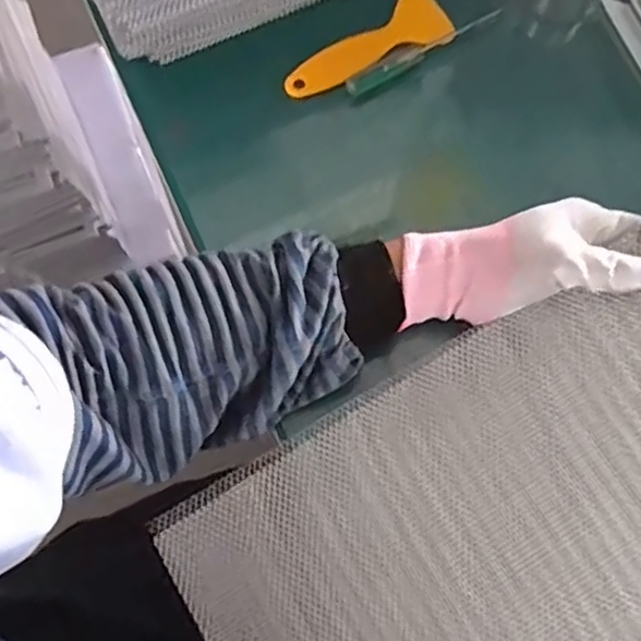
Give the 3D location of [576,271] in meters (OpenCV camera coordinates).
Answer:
(0.139, -0.026, 0.368)

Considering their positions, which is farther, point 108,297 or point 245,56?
point 245,56

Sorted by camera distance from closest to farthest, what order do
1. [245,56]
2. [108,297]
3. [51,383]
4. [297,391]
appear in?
[51,383], [108,297], [297,391], [245,56]

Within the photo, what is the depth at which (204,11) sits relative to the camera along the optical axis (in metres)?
0.46

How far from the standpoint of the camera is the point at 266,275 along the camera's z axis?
1.239ft

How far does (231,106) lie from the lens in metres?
0.54

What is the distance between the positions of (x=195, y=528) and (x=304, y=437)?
8.3cm

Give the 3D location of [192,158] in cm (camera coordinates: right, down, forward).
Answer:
(-10.3, -13.1, 56.5)

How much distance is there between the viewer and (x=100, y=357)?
33.8cm

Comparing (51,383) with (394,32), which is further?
(394,32)

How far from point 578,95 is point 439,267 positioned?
0.54 m

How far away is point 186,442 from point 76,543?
216 mm

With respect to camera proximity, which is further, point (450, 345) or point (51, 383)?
point (450, 345)

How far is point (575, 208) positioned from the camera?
0.39m

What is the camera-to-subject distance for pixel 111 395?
348 mm

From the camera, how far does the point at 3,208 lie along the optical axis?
68.4cm

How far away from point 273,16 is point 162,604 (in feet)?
1.37

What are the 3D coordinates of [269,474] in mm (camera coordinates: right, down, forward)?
(-30, 92, 411)

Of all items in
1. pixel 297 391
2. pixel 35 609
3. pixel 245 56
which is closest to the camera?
pixel 297 391

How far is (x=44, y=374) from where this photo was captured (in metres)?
0.31

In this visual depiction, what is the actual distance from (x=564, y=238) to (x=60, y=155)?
0.53 metres

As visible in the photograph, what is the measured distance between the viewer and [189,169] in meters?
0.57

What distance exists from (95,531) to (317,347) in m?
0.28
